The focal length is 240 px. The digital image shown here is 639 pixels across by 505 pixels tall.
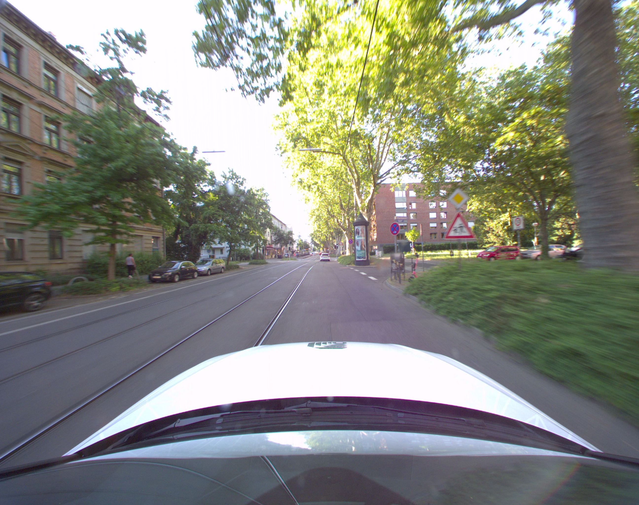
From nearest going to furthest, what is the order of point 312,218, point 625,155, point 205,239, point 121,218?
point 625,155
point 121,218
point 205,239
point 312,218

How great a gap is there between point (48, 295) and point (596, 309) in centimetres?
1458

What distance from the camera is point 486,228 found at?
49.4 metres

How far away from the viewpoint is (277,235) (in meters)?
75.5

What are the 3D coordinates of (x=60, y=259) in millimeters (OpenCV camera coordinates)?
(-16984, 550, 15388)

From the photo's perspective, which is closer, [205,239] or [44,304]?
[44,304]

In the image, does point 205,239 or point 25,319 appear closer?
point 25,319

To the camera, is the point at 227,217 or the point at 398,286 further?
the point at 227,217

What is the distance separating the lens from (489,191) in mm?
23811

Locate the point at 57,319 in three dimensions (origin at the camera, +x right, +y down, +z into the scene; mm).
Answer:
(-7152, 1821, 6406)

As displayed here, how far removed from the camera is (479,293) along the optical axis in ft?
15.2

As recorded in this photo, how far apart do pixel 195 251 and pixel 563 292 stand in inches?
1328

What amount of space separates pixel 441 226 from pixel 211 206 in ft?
204

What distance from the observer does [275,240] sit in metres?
75.9

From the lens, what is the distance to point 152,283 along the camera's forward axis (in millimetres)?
15370

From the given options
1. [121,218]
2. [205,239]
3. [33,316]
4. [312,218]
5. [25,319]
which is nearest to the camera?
[25,319]

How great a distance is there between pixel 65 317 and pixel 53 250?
1324 cm

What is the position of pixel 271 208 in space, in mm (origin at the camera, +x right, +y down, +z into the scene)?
(-9417, -7494, 42745)

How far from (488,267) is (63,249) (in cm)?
2310

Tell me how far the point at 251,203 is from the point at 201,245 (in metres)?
9.93

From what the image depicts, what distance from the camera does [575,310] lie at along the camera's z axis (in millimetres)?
3159

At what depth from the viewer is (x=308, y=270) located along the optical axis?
20.7 m

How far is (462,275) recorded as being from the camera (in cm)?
599
